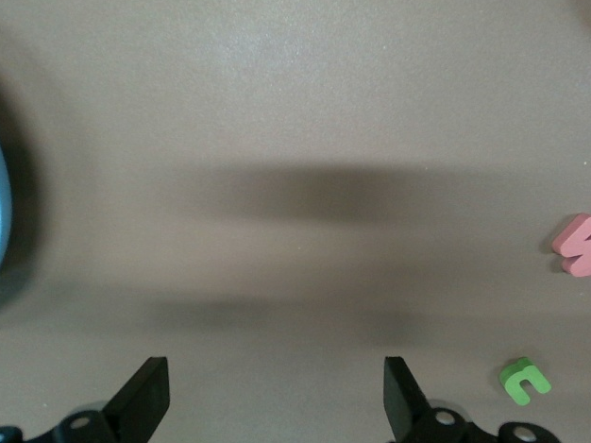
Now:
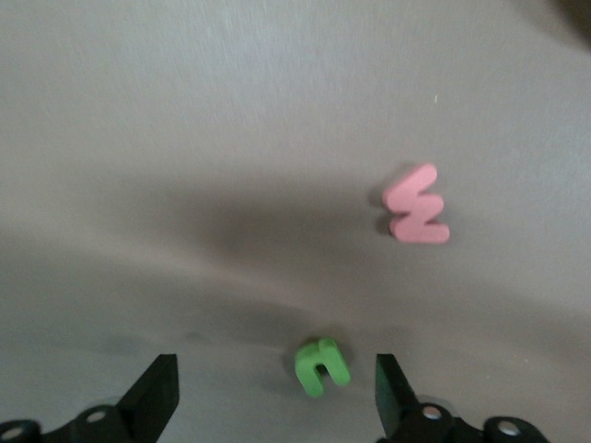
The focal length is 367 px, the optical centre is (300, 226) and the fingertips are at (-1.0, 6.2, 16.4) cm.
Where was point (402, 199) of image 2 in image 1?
[573, 246]
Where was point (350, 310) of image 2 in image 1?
[539, 333]
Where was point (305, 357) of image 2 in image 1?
[510, 375]
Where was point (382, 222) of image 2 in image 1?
[555, 263]
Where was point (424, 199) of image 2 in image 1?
out of view
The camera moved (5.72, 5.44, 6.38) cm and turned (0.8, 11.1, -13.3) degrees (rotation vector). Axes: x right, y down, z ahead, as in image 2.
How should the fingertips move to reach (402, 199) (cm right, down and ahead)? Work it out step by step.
Match in image 1: (573, 246)
Lens distortion: small
With the camera's turn undone = (573, 246) rotated by (-0.8, -11.1, 13.3) degrees = (466, 297)
Disparity in y = 297 − 199 = 98 px
Pixels from centre = 297 − 226 = 71 px
Depth = (focal length × move down − pixels from centre × move ahead) / disparity = (367 × 5.44 − 71 × 6.38) / 98 = (1996.48 − 452.98) / 98 = 1543.5 / 98 = 15.8 cm
Right of the camera = (x − centre x) × depth / focal length = (402 − 300) × 15.8 / 367 = 4.4 cm
Down from the camera = (y − centre y) × depth / focal length = (199 − 226) × 15.8 / 367 = -1.2 cm
From the fingertips = (right, down, depth) − fingertips = (4.4, -1.2, 15.8) − (-1.0, 6.2, 16.4) = (5.4, -7.4, -0.6) cm
Would closing now pinch that exact spot? no
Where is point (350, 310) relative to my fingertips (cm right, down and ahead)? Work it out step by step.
Match in image 1: (539, 333)
Lens distortion: small
With the camera's turn undone = (539, 333) rotated by (-0.8, -11.1, 13.3) degrees = (422, 369)
Disparity in x = 422 − 350 = 72 px
Pixels from centre = 422 − 300 = 122 px
Depth = (focal length × move right − pixels from centre × move ahead) / disparity = (367 × 5.72 − 122 × 6.38) / 72 = (2099.24 − 778.36) / 72 = 1320.88 / 72 = 18.3 cm
Right of the camera = (x − centre x) × depth / focal length = (350 − 300) × 18.3 / 367 = 2.5 cm
Down from the camera = (y − centre y) × depth / focal length = (310 − 226) × 18.3 / 367 = 4.2 cm
From the fingertips = (right, down, depth) − fingertips = (2.5, 4.2, 18.3) − (-1.0, 6.2, 16.4) = (3.5, -2.0, 1.9) cm
Would closing now pinch that exact spot? no
